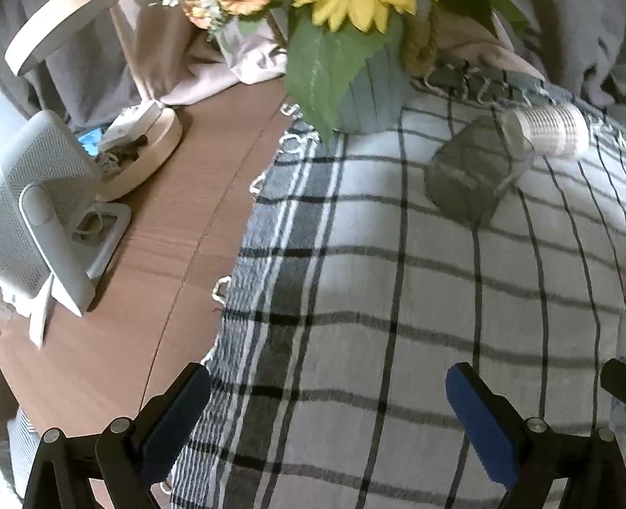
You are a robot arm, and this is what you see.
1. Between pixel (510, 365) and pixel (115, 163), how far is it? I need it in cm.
46.6
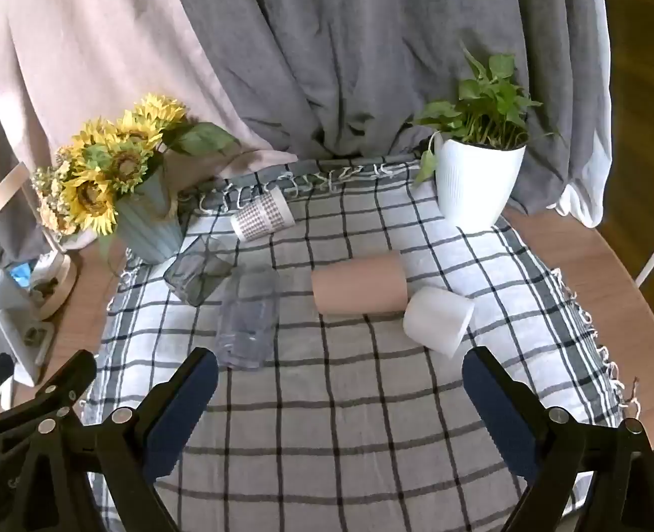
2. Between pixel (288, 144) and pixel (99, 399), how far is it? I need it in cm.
58.8
